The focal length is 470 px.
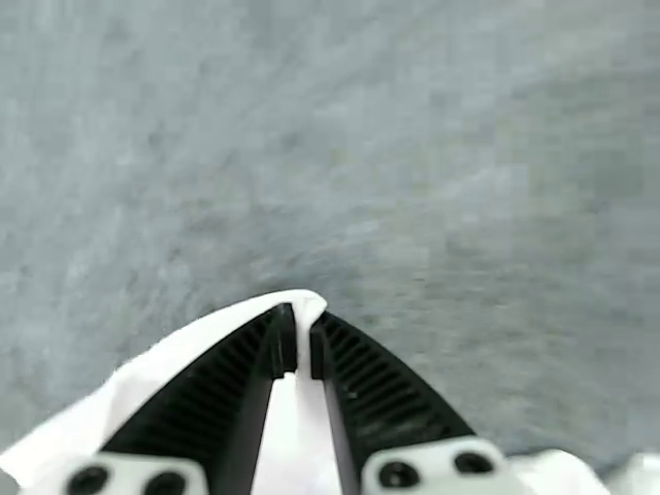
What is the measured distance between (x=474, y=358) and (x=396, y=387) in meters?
0.09

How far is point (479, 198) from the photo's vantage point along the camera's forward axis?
0.481 ft

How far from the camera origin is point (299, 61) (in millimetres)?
128

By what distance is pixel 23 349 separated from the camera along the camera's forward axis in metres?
0.17

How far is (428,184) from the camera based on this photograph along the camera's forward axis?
0.14 m

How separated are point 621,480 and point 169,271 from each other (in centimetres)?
21.0

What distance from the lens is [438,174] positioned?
0.14 metres

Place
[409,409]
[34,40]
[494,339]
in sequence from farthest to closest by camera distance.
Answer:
[494,339] → [34,40] → [409,409]

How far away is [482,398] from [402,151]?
0.346 ft

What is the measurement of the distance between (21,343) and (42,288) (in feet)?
0.09

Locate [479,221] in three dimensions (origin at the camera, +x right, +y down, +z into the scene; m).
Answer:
(0.051, -0.007, 0.150)

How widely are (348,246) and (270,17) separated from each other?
71 millimetres

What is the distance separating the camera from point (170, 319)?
16.6cm

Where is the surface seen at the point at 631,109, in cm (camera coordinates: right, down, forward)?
(9.0, -3.8, 13.5)

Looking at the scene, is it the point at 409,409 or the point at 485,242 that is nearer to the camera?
the point at 409,409

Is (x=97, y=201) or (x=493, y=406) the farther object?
(x=493, y=406)

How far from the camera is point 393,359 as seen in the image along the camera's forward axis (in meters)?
0.10

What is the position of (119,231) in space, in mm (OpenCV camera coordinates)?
(-64, -4, 152)

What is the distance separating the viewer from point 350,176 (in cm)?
14.3

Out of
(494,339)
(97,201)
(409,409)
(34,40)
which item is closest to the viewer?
(409,409)

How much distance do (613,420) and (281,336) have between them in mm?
158

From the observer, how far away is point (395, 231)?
0.498 ft
